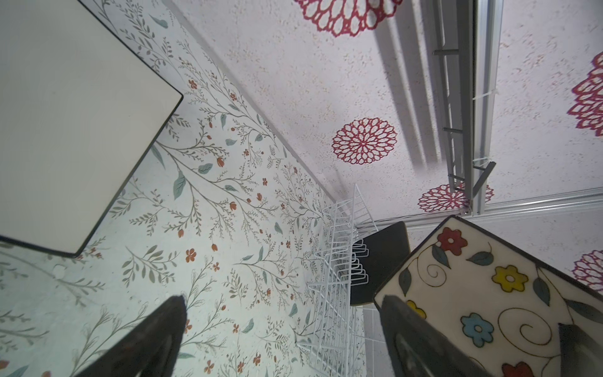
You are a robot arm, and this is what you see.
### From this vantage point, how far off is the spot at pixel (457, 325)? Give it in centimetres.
31.1

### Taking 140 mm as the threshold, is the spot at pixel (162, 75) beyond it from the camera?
Yes

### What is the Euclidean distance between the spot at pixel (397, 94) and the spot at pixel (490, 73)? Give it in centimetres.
15.0

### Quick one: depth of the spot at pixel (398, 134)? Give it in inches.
22.0

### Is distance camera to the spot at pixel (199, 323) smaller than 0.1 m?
No

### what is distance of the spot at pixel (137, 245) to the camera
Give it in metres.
0.241

